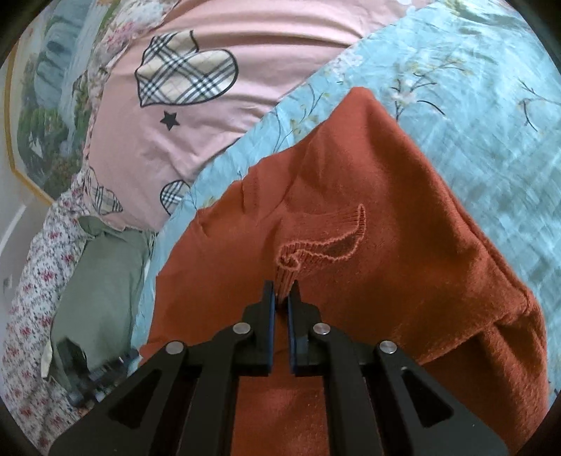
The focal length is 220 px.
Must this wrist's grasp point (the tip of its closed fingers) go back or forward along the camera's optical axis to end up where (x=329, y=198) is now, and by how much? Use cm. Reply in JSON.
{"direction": "forward", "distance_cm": 3.1}

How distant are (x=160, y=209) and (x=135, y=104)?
0.306 metres

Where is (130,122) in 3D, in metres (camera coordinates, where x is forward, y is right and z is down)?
(0.328, -0.307, -0.227)

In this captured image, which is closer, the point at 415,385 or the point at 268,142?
the point at 415,385

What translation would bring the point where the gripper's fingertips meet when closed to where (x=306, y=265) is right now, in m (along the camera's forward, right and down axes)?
(0.014, 0.018, -0.014)

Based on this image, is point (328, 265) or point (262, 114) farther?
point (262, 114)

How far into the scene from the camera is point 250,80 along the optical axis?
0.287 metres

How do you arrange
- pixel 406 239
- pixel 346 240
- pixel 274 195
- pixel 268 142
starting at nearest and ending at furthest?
pixel 406 239, pixel 346 240, pixel 274 195, pixel 268 142

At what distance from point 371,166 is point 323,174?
0.136 ft

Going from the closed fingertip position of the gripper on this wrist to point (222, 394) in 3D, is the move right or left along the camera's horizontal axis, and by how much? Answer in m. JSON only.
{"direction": "left", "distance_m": 0.017}

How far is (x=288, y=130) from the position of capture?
11.12 inches

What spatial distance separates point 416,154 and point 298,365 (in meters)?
0.129

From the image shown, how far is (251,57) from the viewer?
255mm

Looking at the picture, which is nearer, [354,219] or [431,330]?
[431,330]

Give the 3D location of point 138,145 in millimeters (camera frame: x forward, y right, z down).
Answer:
(372, -305, -188)

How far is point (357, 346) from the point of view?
0.228 ft

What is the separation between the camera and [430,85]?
4.61 inches

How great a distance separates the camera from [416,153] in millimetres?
108

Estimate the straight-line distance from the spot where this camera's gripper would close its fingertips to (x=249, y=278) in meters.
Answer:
0.072

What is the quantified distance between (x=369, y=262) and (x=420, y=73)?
0.186 m

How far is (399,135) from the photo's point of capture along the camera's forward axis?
0.120 meters

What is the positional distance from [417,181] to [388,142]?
0.039m

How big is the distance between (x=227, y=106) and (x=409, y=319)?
0.384 meters

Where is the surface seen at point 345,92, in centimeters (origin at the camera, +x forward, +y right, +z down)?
(22.0, 8.3, -17.3)

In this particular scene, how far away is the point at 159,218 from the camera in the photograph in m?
0.565

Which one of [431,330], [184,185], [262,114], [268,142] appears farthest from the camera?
[184,185]

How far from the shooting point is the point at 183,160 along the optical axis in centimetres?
41.2
